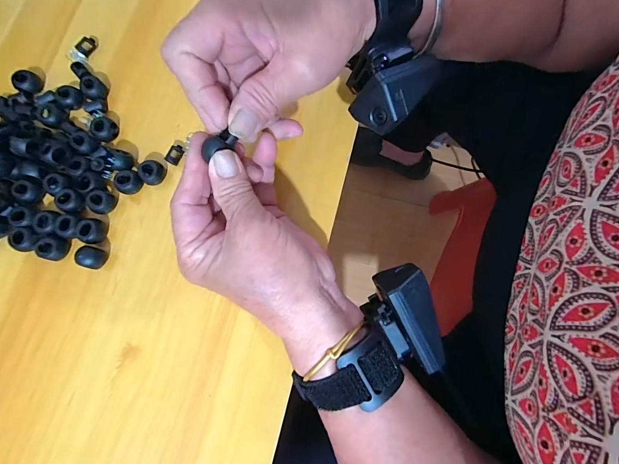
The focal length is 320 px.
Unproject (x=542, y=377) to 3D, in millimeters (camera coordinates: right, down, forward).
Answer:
(110, 69, 150)

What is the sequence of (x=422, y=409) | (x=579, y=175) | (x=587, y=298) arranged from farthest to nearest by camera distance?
(x=422, y=409) → (x=579, y=175) → (x=587, y=298)

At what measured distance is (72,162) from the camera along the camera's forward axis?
231 millimetres

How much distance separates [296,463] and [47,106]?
0.314 meters

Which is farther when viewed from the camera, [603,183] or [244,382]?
[244,382]

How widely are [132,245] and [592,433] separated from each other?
269mm

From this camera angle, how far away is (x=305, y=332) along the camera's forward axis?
0.174m

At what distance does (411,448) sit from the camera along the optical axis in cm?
17.6

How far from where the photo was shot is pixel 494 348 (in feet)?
1.086

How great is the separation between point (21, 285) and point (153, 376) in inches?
4.39

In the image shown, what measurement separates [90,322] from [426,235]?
0.650 meters

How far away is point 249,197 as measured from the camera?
17.9 cm

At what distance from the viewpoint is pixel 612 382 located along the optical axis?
12.6cm

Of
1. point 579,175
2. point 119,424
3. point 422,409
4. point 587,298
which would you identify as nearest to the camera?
point 587,298

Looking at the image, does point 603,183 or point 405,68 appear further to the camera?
point 405,68

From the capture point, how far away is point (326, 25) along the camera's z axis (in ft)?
0.509

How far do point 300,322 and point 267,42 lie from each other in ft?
0.467

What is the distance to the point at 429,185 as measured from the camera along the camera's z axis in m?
0.736

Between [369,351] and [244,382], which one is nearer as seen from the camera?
[369,351]

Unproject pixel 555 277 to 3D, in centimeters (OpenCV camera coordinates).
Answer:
(12.4, 2.3, 15.9)

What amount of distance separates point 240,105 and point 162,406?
0.626 feet

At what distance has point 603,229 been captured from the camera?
0.154 metres

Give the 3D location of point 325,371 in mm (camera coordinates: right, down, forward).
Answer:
(9, 76, 176)
